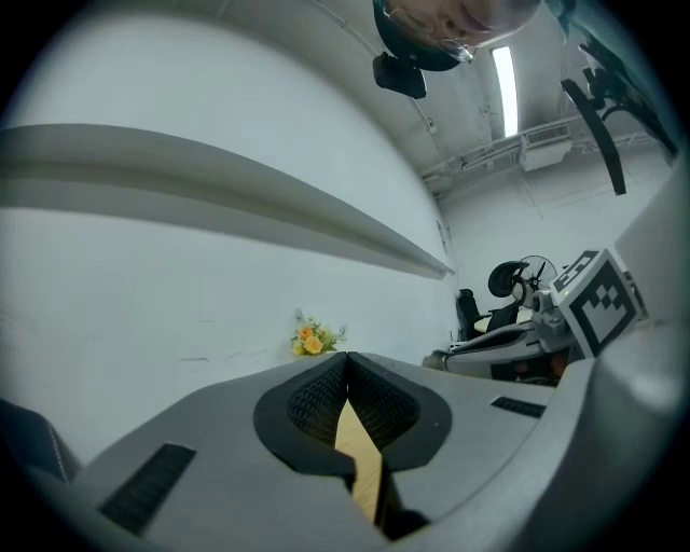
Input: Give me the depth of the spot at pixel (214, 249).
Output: 39.3 cm
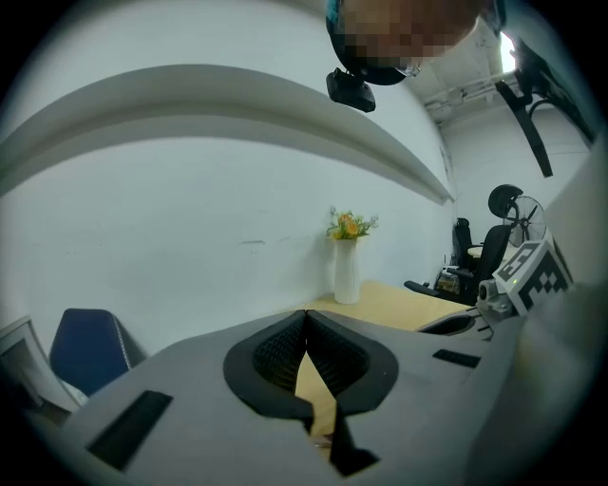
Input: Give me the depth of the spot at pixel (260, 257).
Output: 45.6 cm
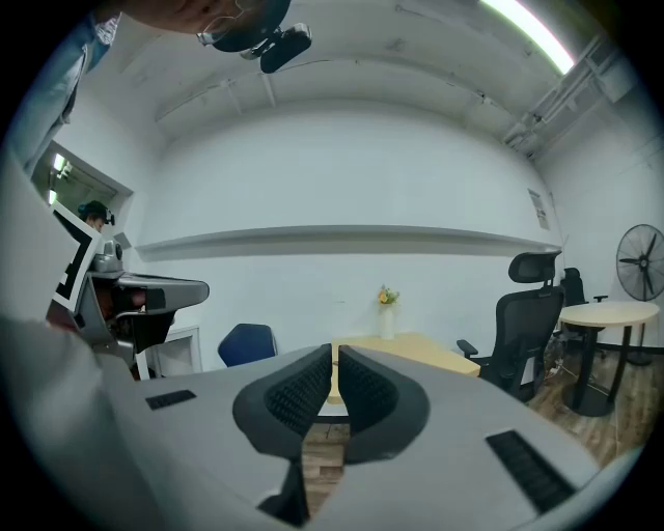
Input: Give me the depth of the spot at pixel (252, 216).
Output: 105.1 cm
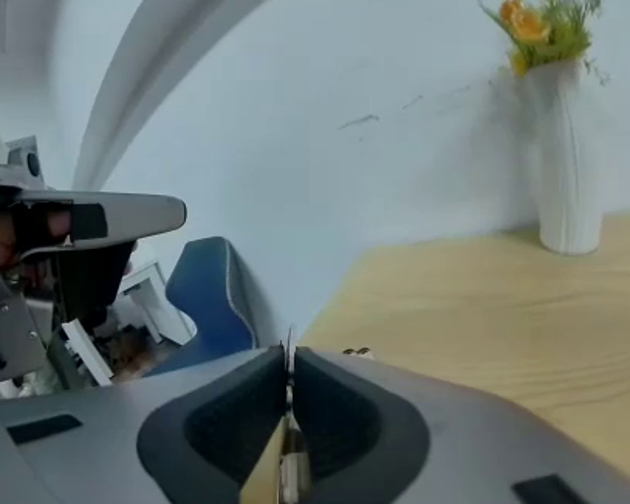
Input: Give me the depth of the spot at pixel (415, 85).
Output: 33.9 cm
